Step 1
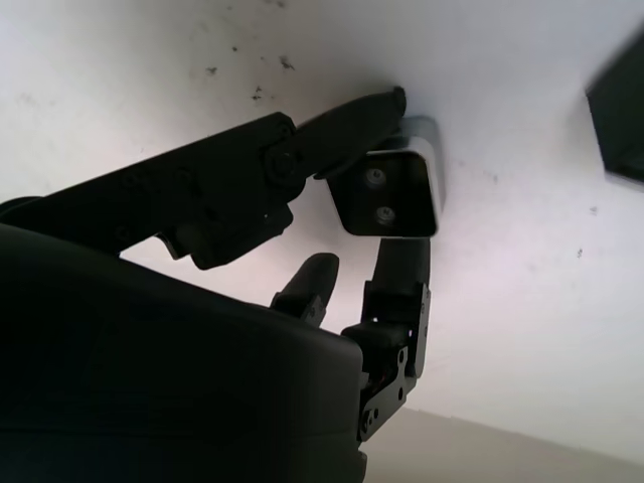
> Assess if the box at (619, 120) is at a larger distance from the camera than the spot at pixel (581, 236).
No
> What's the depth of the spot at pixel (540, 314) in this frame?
That's 10.3 inches.
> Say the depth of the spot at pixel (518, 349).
About 12.7 inches from the camera.
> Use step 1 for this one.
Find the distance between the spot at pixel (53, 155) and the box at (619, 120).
It's about 10.7 inches.
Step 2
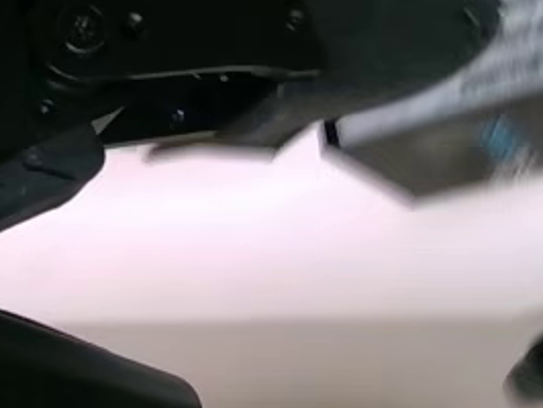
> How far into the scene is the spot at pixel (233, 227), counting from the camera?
Roughly 19.4 inches from the viewpoint.
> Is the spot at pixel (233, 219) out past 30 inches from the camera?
No
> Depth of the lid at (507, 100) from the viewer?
Depth: 10.1 inches.
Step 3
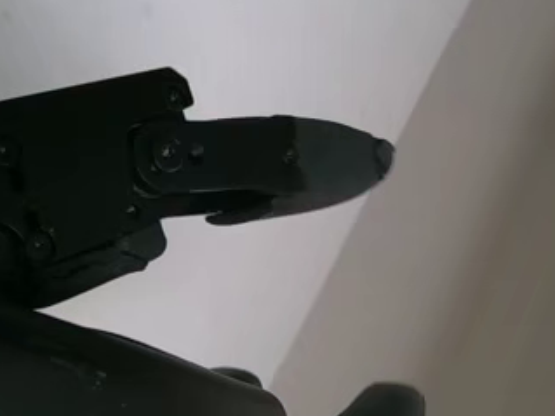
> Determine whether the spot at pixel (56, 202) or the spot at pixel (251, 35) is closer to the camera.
The closer one is the spot at pixel (56, 202).
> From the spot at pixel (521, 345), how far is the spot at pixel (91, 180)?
About 23.0 inches, straight-line.
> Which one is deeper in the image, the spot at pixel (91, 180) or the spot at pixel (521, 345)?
The spot at pixel (521, 345) is the farther one.
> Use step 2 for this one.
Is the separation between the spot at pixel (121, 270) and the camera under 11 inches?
No
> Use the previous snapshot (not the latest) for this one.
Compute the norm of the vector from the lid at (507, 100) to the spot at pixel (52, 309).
approx 20.2 inches
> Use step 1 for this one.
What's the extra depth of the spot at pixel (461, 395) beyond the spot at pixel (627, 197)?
12.9 inches behind.
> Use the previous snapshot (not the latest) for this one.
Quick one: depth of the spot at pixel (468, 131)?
The spot at pixel (468, 131) sits about 10.9 inches away.
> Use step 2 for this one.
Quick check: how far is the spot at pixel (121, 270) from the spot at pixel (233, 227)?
roughly 4.8 inches
